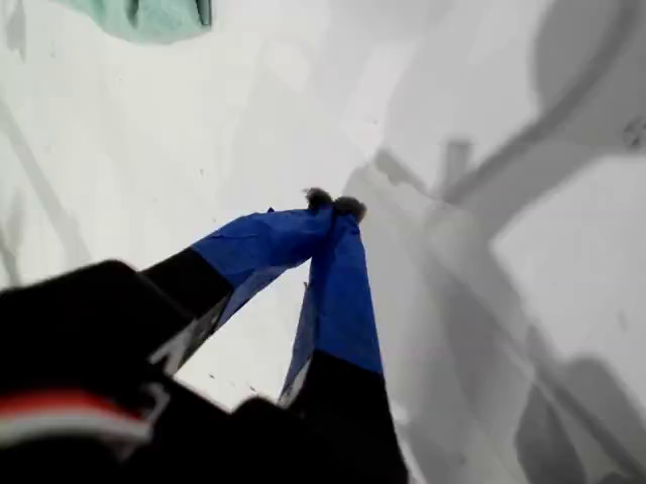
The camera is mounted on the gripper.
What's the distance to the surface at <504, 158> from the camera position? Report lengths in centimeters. About 15.2 centimeters.
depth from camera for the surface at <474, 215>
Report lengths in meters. About 0.161 meters.
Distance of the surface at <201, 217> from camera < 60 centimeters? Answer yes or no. Yes.
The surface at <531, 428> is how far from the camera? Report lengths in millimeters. About 158 millimeters.
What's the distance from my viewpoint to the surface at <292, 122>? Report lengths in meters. About 0.212 meters.
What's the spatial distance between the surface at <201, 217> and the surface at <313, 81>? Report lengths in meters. About 0.106 meters.
